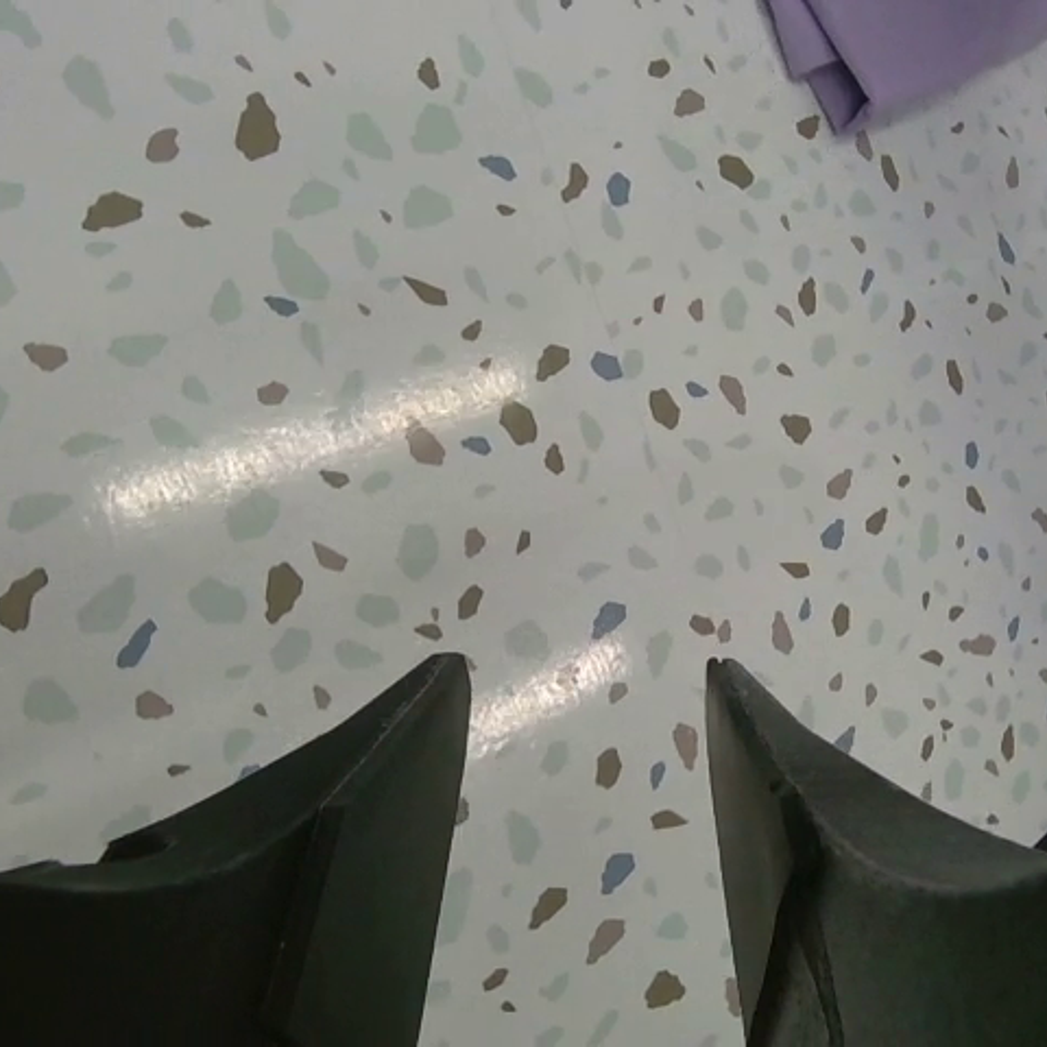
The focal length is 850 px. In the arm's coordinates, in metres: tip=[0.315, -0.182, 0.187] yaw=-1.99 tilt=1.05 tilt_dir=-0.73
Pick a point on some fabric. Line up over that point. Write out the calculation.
Fabric: pixel (871, 55)
Going straight down, the gripper lands at: (362, 654)
Offset right in the picture ~ 0.243 m
Offset up in the picture ~ 0.311 m
Picture right, in the arm's axes = (cos(yaw), sin(yaw)) = (cos(-1.99), sin(-1.99)) = (-0.407, -0.913)
Picture up, in the arm's axes = (-sin(yaw), cos(yaw)) = (0.913, -0.407)
Move = offset right * picture right + offset up * picture up = 0.243 * (-0.407, -0.913) + 0.311 * (0.913, -0.407) = (0.185, -0.348) m
New position = tip + move = (0.315, -0.182) + (0.185, -0.348) = (0.500, -0.530) m
Length of the move = sqrt(0.185**2 + (-0.348)**2) = 0.394 m
Lined up before the move (within 0.02 m)? 0.394 >= 0.02, so no
